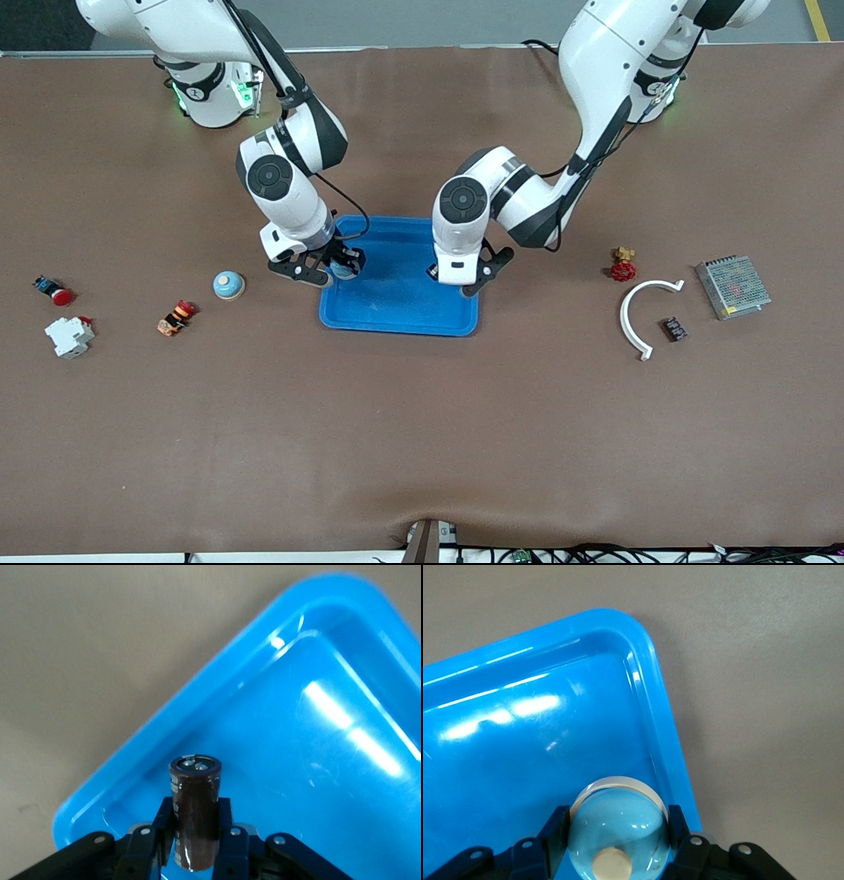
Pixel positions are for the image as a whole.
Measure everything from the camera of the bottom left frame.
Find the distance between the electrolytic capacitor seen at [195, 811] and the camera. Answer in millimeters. approximately 135 millimeters
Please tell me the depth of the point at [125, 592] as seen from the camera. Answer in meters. approximately 0.16 meters
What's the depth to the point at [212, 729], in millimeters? approximately 179 millimeters
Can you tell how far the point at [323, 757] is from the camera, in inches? approximately 7 inches
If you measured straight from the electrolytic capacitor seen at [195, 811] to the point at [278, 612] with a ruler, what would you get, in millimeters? approximately 112 millimeters
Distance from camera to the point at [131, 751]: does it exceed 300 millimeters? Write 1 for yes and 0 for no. 0
